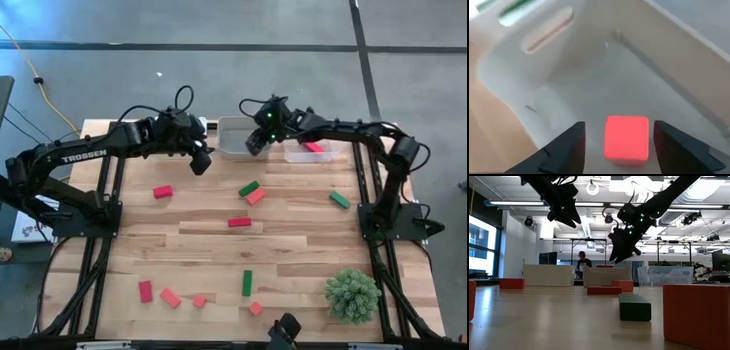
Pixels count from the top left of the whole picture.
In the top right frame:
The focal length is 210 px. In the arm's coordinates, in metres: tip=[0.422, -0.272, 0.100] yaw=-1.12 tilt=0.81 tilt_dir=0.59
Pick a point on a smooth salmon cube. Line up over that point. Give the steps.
Smooth salmon cube: pixel (627, 139)
Going straight down, the gripper lands at: (624, 144)
Gap right in the picture ≈ 0.002 m
Gap up in the picture ≈ 0.004 m
Picture right, in the arm's axes = (cos(yaw), sin(yaw)) = (cos(-1.12), sin(-1.12)) = (0.436, -0.900)
Picture up, in the arm's axes = (-sin(yaw), cos(yaw)) = (0.900, 0.436)
Move = gap right × picture right + gap up × picture up = 0.002 × (0.436, -0.900) + 0.004 × (0.900, 0.436) = (0.004, 0.000) m
Target = tip + move = (0.422, -0.272) + (0.004, 0.000) = (0.426, -0.272) m
Distance to move = √(0.004² + 0.000²) = 0.004 m
Already lined up (within 0.02 m)? 0.004 < 0.02, so yes
